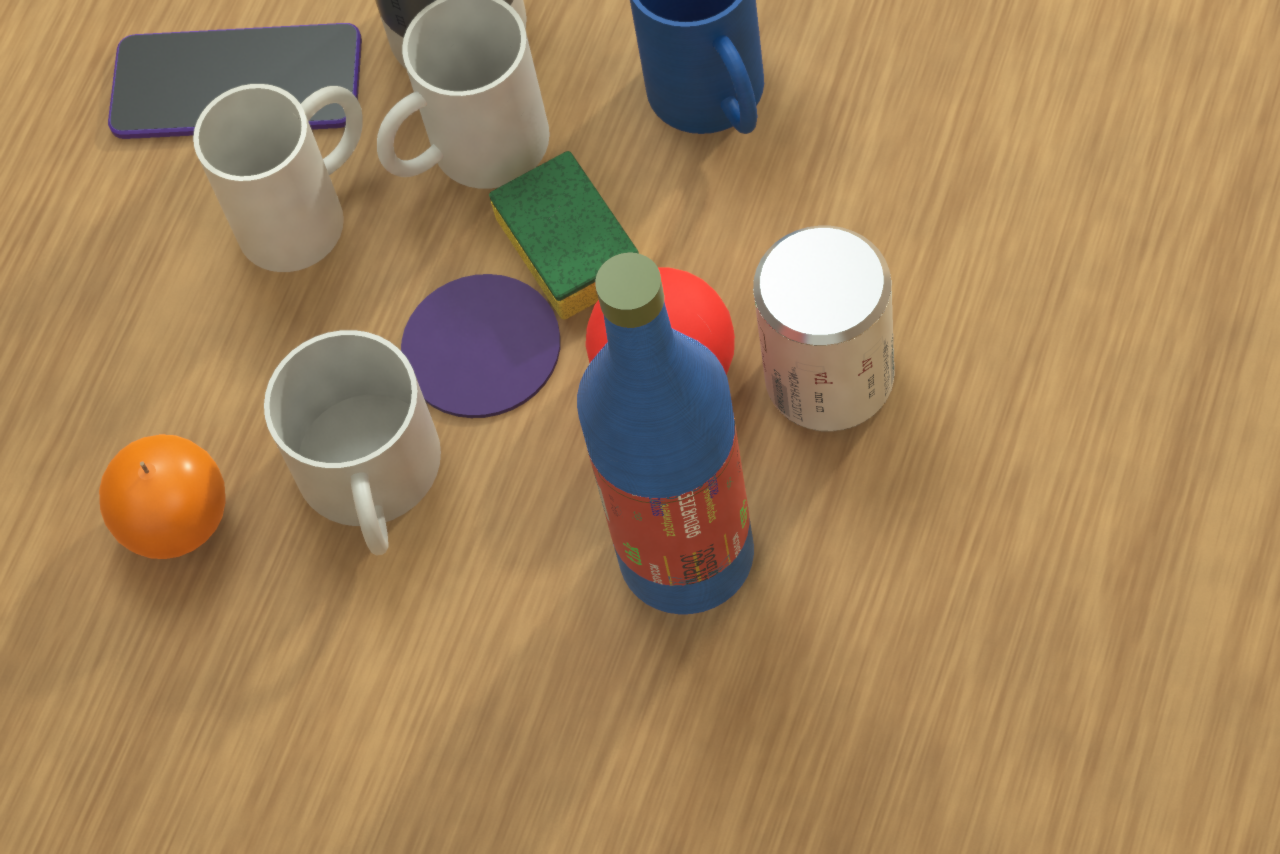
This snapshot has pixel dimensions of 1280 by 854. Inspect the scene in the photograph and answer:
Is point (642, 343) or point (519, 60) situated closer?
point (642, 343)

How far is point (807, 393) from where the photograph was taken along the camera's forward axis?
1.434 metres

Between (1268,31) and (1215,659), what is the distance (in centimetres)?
40.9

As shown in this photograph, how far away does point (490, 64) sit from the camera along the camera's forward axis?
1577 millimetres

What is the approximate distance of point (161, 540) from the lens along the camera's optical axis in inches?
56.65

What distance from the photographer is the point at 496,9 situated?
1.520 meters

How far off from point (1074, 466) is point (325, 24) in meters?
0.549

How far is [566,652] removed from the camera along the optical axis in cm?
143.1

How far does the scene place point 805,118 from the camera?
1573mm

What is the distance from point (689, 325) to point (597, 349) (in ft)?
0.179

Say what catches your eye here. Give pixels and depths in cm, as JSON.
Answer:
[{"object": "can", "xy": [825, 327], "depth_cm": 138.1}, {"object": "phone", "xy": [220, 62], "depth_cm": 162.7}]

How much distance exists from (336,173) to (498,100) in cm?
14.2

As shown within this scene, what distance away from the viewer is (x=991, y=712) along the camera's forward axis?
1.390m

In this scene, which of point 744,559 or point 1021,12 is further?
point 1021,12

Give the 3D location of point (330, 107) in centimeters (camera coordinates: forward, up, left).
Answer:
(160.2, 19.7, 19.0)

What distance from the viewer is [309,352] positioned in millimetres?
1455

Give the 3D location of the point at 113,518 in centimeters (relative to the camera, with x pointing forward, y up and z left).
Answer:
(144.1, -5.1, 29.1)
